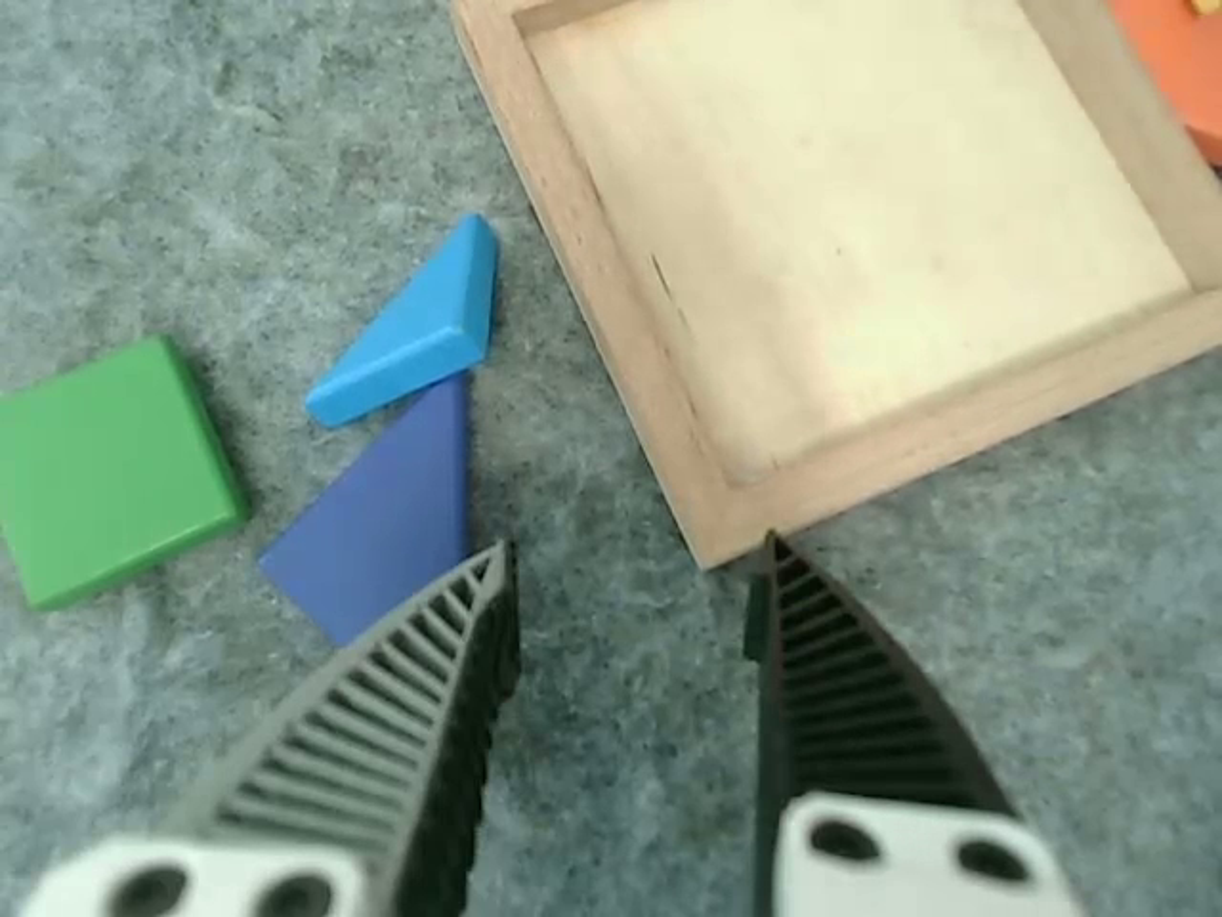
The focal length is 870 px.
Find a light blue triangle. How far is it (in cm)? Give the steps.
Position in the image: (411, 335)
Edges: (357, 418), (497, 261)
Size in pixels = √((497 − 357)² + (418 − 261)²) = 210 px
Physical size ≈ 3.9 cm
Distance from the camera = focal length × physical size / size in pixels = 870 × 3.9 / 210 = 16.2 cm
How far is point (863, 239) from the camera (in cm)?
18.1
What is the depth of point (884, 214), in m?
0.183
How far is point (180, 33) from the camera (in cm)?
17.1
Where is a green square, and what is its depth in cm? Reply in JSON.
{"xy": [113, 470], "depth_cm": 14.5}
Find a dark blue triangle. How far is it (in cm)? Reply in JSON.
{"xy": [382, 518], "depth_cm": 14.9}
